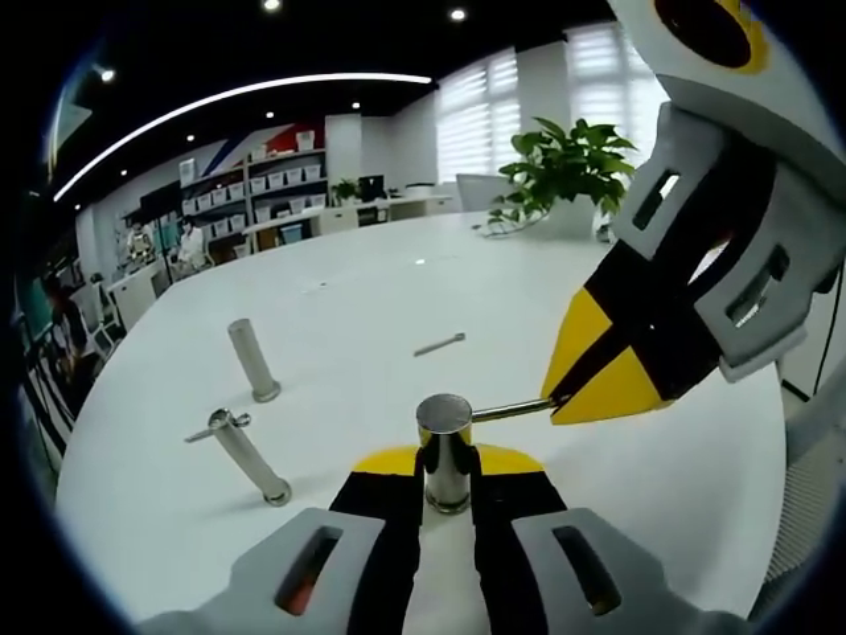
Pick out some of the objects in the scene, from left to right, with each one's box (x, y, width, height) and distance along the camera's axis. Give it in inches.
white storage bin: [212, 188, 15, 18], 132.2 in
white storage bin: [268, 172, 18, 17], 151.0 in
white storage bin: [286, 168, 17, 16], 157.2 in
white storage bin: [296, 131, 19, 21], 151.7 in
white window blind: [436, 50, 85, 133], 114.4 in
green potted plant: [488, 118, 148, 111], 24.2 in

